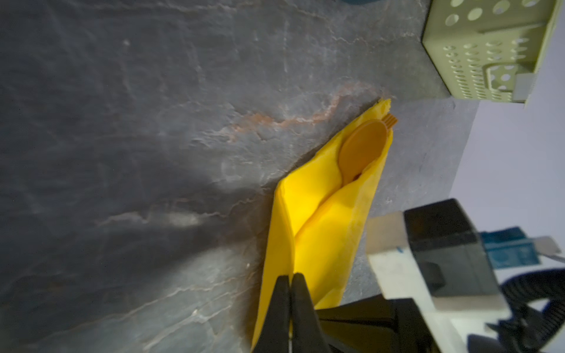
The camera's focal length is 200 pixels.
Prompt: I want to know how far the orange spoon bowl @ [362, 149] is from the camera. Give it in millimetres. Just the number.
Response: 150

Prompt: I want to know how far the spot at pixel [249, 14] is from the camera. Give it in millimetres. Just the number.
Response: 87

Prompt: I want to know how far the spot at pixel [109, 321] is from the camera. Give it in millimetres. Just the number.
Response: 80

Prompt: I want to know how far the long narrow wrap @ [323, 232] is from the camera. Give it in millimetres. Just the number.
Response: 148

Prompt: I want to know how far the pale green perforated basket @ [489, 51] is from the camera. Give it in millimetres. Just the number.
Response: 181

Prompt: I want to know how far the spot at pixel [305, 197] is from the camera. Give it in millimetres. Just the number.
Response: 134

